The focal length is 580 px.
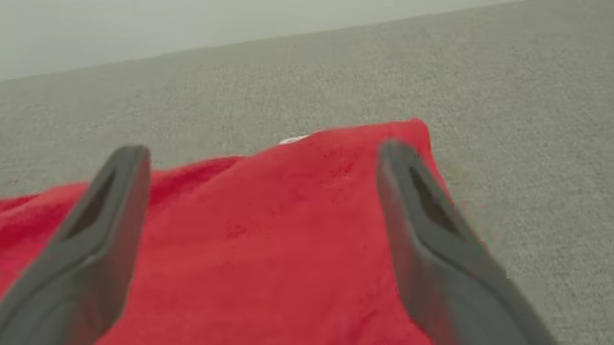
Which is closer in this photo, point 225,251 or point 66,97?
point 225,251

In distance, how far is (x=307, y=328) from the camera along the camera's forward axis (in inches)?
8.16

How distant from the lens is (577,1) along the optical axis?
463 mm

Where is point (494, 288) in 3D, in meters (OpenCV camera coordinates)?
(0.025, 0.015, 0.078)

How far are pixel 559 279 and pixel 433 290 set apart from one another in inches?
6.17

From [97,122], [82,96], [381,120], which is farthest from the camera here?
[82,96]

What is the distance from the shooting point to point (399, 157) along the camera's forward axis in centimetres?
10.4

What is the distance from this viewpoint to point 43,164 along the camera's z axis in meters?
0.311

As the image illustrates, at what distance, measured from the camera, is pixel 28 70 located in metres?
0.614

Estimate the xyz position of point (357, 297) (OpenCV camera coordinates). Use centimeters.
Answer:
(1.9, 4.6, 21.5)

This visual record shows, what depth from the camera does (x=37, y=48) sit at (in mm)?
603

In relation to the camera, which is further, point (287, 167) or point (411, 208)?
point (287, 167)

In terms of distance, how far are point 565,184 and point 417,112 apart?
88 millimetres

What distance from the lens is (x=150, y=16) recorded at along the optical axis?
1.951 ft

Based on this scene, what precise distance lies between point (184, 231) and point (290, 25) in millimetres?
409

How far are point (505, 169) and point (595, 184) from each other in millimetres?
38

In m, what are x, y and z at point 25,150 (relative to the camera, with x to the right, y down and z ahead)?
(-0.164, -0.013, 0.328)

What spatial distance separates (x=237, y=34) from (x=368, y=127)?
1.245 ft

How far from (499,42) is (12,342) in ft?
1.236

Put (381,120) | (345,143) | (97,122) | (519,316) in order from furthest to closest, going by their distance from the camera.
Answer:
(97,122) > (381,120) > (345,143) > (519,316)

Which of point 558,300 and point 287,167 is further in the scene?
point 287,167

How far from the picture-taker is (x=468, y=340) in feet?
0.241

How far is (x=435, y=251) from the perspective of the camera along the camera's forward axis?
0.085 m
